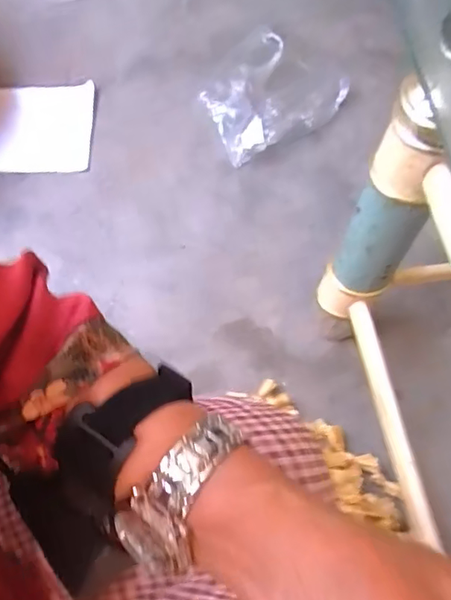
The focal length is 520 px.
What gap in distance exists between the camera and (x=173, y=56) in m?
1.102

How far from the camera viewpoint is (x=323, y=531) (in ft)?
0.584

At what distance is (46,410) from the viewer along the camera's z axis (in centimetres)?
21.6

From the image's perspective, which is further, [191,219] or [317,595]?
[191,219]

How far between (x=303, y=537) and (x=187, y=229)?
0.736m

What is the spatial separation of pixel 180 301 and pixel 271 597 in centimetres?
66.2

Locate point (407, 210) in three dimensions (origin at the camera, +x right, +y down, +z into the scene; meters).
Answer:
(0.175, -0.084, 0.567)

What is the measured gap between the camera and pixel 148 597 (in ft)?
0.898

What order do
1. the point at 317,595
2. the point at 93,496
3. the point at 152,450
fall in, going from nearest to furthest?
the point at 317,595 → the point at 152,450 → the point at 93,496

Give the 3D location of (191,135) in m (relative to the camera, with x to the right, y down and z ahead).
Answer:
(-0.068, -0.283, 0.971)

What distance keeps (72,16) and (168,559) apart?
46.82 inches

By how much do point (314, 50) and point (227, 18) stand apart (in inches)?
7.69

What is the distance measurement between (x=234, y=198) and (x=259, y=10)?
508 millimetres

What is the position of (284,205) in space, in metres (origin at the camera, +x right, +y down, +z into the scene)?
(0.091, -0.151, 0.930)

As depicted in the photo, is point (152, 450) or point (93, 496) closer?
point (152, 450)

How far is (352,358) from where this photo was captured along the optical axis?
776 millimetres

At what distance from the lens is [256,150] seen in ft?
3.108

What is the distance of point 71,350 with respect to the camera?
0.734 ft

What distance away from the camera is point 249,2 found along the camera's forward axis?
119.5cm

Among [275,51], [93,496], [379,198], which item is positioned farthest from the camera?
[275,51]

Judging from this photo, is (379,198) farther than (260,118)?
No

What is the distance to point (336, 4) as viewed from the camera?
1.177m

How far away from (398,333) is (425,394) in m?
0.097
